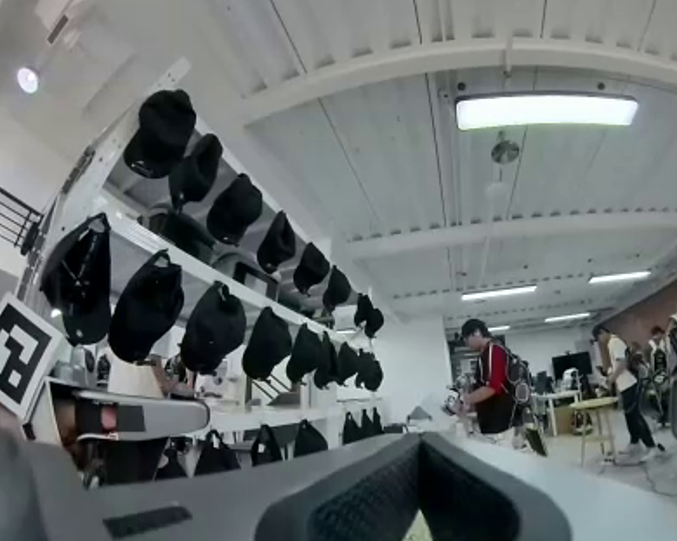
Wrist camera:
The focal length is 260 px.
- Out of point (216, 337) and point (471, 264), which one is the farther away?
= point (471, 264)
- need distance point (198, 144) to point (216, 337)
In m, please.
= 0.52
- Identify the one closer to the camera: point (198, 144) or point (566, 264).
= point (198, 144)
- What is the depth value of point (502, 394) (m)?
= 1.41
